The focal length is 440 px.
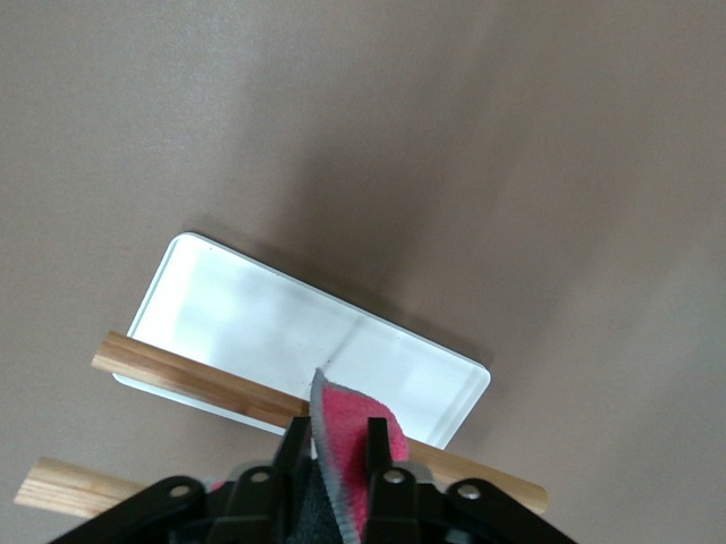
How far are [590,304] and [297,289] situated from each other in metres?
0.222

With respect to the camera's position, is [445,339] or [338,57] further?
[445,339]

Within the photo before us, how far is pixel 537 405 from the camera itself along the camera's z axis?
0.356m

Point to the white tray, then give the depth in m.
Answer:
(262,319), 0.282 m

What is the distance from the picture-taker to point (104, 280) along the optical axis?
258mm

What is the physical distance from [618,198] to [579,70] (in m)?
0.094

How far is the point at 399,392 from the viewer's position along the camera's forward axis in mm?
321

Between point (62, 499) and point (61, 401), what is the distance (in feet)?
0.513

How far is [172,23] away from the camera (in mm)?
224

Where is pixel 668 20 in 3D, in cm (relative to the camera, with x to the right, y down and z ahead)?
(19.0, -16.1, 27.5)

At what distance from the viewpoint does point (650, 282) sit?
339 millimetres

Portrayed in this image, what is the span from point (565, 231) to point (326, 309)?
177 mm

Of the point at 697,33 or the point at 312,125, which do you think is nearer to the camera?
the point at 312,125

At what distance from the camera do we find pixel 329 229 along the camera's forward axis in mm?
275

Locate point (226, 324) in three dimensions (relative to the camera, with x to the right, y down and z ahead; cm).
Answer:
(-8.9, 3.0, 27.9)

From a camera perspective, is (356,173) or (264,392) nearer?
(264,392)

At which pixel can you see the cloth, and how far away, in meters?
[353,459], 0.140 meters

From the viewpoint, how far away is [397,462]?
0.125m

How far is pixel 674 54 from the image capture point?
284 millimetres
